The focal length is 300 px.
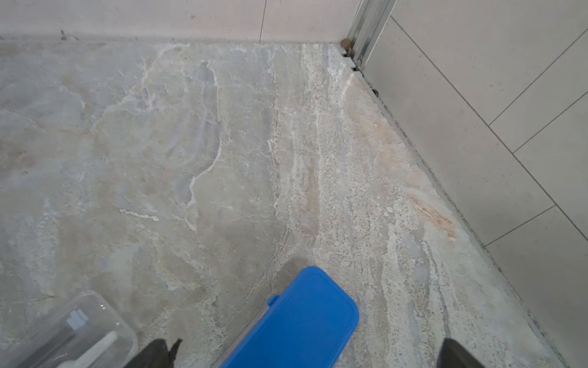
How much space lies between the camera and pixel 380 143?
32.9 centimetres

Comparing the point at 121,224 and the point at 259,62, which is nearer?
the point at 121,224

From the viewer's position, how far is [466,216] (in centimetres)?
36.6

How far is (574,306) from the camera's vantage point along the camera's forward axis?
0.922ft

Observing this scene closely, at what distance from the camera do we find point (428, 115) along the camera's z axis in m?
0.388

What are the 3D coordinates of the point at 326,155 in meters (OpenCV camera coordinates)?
(0.033, -0.026, 0.299)

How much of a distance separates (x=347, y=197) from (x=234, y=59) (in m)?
0.198

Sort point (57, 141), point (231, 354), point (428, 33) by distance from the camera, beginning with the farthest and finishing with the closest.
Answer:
point (428, 33), point (57, 141), point (231, 354)

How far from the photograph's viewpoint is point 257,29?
389 mm

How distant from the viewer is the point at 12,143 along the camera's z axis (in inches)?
8.81

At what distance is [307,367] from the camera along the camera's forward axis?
0.585 ft

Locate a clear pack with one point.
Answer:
[24, 365]

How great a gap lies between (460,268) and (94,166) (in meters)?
0.316

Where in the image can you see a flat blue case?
(277, 357)

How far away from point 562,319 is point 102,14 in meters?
0.552

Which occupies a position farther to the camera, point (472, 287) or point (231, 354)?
point (472, 287)

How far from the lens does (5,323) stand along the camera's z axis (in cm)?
16.8

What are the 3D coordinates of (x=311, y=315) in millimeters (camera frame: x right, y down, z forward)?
(12, 80, 195)

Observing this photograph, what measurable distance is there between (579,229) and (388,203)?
17.4 cm
